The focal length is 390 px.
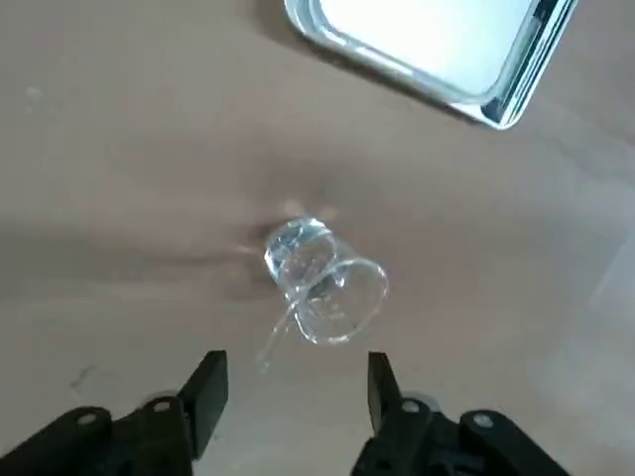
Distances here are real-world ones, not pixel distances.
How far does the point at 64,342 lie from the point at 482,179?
33.5 cm

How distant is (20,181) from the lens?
0.192 metres

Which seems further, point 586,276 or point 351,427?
point 586,276

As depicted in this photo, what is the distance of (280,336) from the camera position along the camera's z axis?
1.011 feet

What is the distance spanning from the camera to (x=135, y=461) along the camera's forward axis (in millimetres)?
77

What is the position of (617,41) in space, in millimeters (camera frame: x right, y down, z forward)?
(260, -177, 334)

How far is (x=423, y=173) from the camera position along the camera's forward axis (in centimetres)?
30.1

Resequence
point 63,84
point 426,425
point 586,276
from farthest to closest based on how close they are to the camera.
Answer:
point 586,276
point 63,84
point 426,425

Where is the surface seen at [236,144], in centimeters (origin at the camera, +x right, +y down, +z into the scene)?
(-4.9, -6.0, 23.1)

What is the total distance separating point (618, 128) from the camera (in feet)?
1.267

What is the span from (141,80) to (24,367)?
0.605 feet

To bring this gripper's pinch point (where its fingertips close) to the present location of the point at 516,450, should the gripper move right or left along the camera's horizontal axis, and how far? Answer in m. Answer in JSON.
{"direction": "right", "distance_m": 0.053}

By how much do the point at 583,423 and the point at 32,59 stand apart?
3.035ft

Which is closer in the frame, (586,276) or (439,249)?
(439,249)

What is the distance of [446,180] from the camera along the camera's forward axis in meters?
0.315

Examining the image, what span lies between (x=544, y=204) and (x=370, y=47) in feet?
0.910

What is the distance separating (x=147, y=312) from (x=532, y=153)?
0.344 m

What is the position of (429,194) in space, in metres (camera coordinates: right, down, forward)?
(0.089, -0.040, 0.313)

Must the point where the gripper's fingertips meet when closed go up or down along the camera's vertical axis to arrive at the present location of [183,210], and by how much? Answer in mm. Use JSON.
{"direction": "up", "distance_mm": 71}

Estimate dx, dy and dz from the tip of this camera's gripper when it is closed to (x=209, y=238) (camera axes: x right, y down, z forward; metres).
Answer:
(-0.062, -0.054, 0.092)

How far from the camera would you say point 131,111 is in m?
0.200

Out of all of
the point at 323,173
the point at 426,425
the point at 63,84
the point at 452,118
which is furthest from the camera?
the point at 452,118

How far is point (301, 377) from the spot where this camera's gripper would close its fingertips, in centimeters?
19.3

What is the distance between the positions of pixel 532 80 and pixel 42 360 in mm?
382

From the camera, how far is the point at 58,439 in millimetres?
91

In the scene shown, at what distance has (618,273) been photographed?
1.703 feet

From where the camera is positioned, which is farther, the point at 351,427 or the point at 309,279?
the point at 351,427
